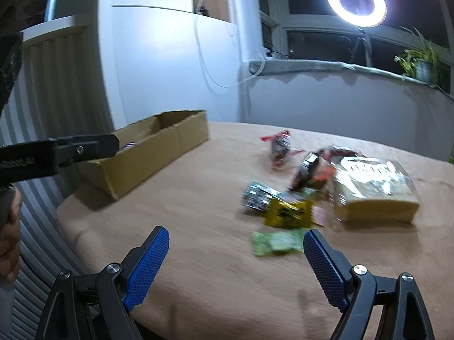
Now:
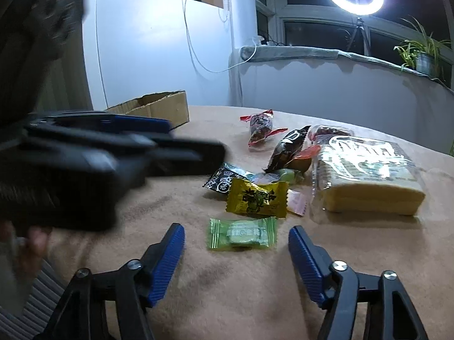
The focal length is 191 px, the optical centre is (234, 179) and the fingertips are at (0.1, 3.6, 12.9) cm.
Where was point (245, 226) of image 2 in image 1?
[282, 236]
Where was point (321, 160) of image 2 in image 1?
[337, 181]
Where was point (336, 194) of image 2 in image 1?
[349, 208]
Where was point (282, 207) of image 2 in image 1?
[308, 220]
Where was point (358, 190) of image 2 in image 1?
[366, 204]
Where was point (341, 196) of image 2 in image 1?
[353, 210]
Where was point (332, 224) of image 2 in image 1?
[346, 232]
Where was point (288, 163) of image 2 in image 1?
[308, 182]
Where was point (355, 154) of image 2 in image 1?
[363, 175]
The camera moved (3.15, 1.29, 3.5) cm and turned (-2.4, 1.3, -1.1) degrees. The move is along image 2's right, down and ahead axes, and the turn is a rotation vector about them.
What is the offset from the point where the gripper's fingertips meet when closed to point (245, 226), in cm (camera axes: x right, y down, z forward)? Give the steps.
Same point in image 1: (282, 236)
Lens distortion: too large to triangulate
Depth ≈ 13.3 cm
Right of the camera = (x - centre x) * depth / focal length = (245 - 234) * 13.3 / 191 = 0.8 cm
Down from the camera = (y - centre y) * depth / focal length = (226 - 179) * 13.3 / 191 = 3.3 cm
Offset = (right, down, depth) - fingertips = (0.8, 3.3, 13.3) - (0.1, 3.6, 12.9) = (0.7, -0.3, 0.4) cm
Would closing now pinch that exact spot? yes
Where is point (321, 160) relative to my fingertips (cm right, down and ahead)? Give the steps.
Same point in image 1: (337, 181)
Lens distortion: too large to triangulate
Depth ≈ 15.1 cm
Right of the camera ≈ 7.5 cm
Down from the camera ≈ -1.6 cm
Offset = (right, down, depth) - fingertips = (7.5, -1.6, 15.1) - (0.1, 3.6, 12.9) = (7.4, -5.2, 2.2) cm
Would closing now pinch that exact spot? no
